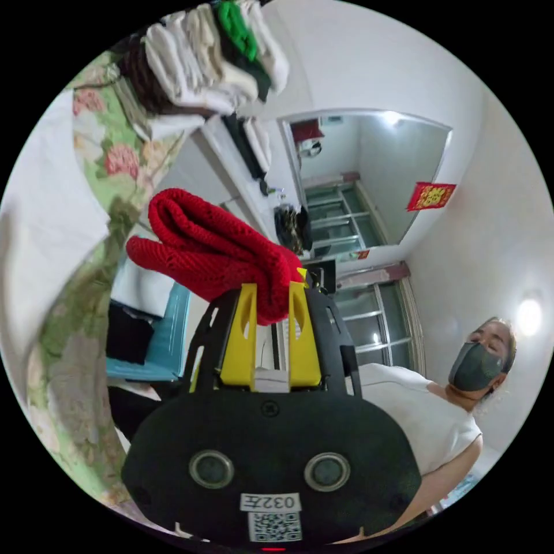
How far is the point at <179, 348> away from the point at <310, 371>? (Unit: mm) A rough figure will do. Just the number. Answer: 679
How much distance separates the camera from the point at <205, 380>? (Unit: mm) A rough figure will do. Just the number. Answer: 59
How far is the point at <181, 360> located from the point at <205, 380>? (Unit: mm) A rough figure will do. Just the number. Answer: 639
i need the depth for the point at <208, 221>
(Unit: mm) A rough figure will do. Just the number. Answer: 105
Report the depth value at the point at <181, 360>. (Unit: mm) A rough figure will do. Just the number. Answer: 528
Quick one: the point at <179, 348> nearer the lens than the point at <234, 384>? Answer: no
From the point at <208, 221>, how far is the point at <341, 339>? (Unit: mm) A rough figure will do. Just the number. Answer: 113
camera to the point at <341, 339> distance pls
(Unit: mm) A rough figure will do. Just the number. Answer: 77
